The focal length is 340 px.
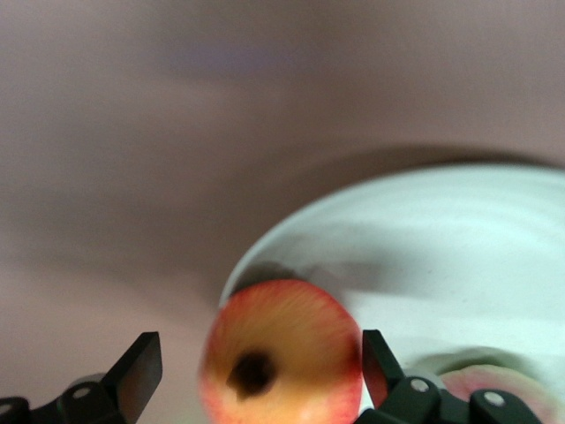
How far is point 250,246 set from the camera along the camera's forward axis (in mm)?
187

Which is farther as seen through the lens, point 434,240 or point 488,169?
point 434,240

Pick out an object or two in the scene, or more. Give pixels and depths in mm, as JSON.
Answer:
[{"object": "peach", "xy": [468, 381], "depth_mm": 169}, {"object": "green plate", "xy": [459, 238], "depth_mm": 152}]

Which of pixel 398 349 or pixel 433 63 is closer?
pixel 433 63

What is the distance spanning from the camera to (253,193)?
0.554ft

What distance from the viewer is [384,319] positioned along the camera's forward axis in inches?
7.34

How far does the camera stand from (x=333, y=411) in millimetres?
132

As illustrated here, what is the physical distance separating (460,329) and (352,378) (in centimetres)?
7.8

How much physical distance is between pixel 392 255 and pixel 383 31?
0.318ft

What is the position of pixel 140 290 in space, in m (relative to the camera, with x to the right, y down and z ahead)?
(-0.096, 0.051, 0.226)

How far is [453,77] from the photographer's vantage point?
0.12 m

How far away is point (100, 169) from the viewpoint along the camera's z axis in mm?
180

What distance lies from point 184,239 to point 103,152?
0.06 metres

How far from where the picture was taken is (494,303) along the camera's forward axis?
0.548ft

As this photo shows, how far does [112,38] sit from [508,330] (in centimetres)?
23.3

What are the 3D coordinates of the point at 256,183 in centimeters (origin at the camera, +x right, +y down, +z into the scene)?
(-1.4, -1.5, 16.6)

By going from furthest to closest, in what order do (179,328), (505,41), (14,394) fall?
1. (14,394)
2. (179,328)
3. (505,41)

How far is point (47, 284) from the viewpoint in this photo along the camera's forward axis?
9.63 inches
